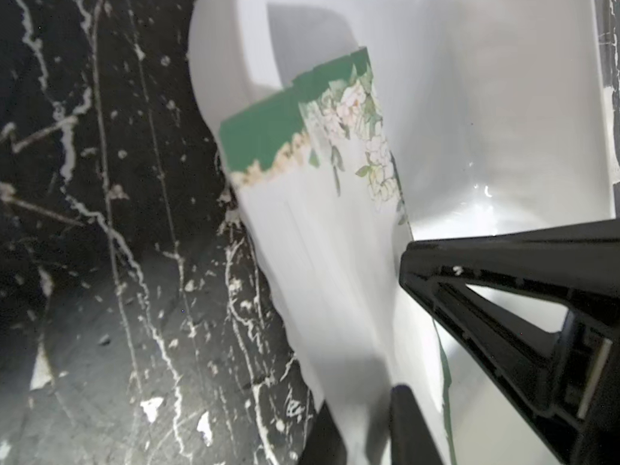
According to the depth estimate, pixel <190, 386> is 5.6 in from the camera.
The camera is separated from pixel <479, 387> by 8.4 in.
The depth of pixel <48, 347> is 4.7 in.
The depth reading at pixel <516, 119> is 6.8 in.
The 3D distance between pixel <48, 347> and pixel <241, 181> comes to 3.4 in.
